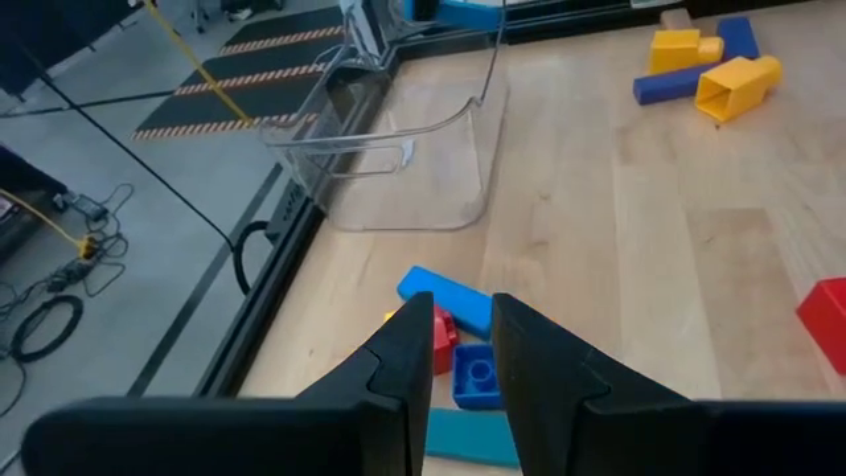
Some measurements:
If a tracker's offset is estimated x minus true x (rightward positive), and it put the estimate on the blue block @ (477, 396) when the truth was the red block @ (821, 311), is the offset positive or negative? Negative
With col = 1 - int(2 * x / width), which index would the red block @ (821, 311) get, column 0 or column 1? Column 0
